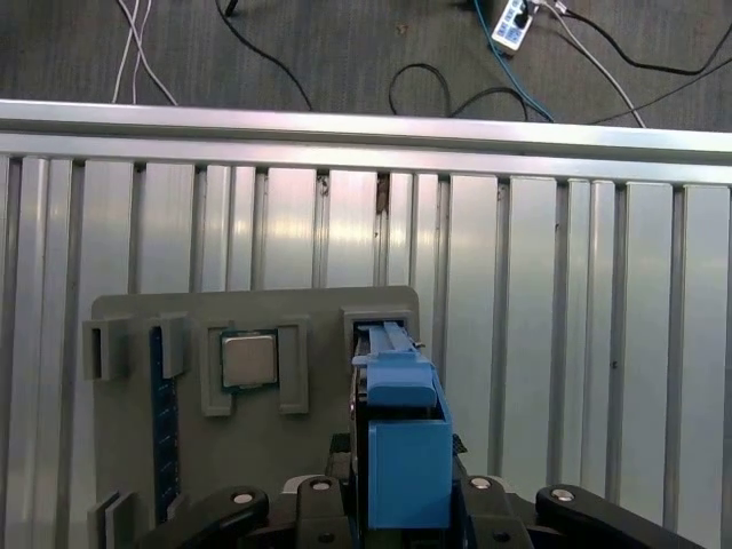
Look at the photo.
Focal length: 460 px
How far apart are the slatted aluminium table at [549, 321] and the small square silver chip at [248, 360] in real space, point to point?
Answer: roughly 7.7 inches
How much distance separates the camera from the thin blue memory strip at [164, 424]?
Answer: roughly 10.5 inches
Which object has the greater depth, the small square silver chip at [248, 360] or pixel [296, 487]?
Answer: the small square silver chip at [248, 360]
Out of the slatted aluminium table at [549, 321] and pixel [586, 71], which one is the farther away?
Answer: pixel [586, 71]
